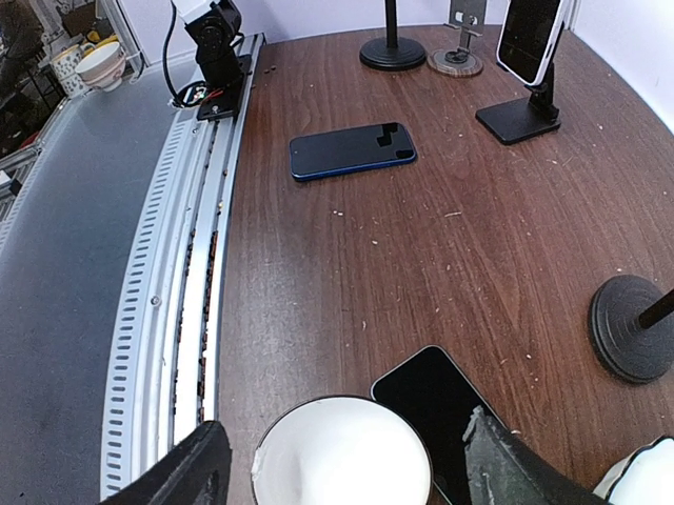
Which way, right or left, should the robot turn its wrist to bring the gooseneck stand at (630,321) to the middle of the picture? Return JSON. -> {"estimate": "right"}
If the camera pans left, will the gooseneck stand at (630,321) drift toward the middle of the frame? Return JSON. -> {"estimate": "no"}
